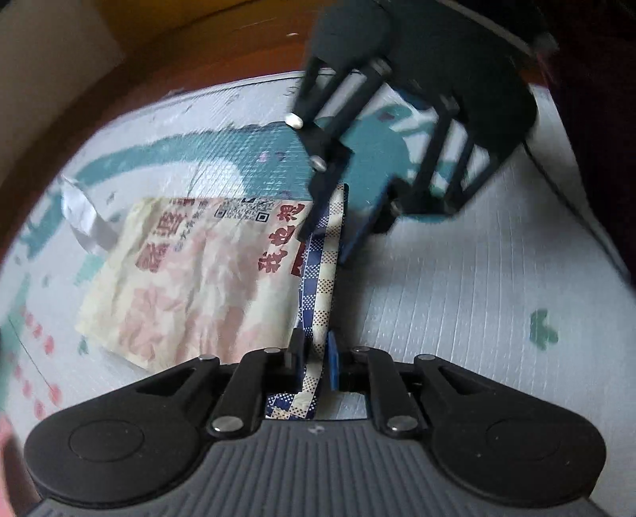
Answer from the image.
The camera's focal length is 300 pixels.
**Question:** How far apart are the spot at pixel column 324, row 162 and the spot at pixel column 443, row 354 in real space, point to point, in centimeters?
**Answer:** about 12.8 cm

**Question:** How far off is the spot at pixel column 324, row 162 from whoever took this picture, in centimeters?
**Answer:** about 15.9 cm

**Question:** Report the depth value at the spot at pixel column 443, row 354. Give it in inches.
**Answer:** about 6.1 in

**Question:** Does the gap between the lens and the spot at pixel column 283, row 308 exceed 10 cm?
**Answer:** yes

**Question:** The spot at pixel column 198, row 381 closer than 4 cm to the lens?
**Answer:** no

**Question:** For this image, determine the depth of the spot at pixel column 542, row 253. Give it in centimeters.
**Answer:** about 17.1 cm

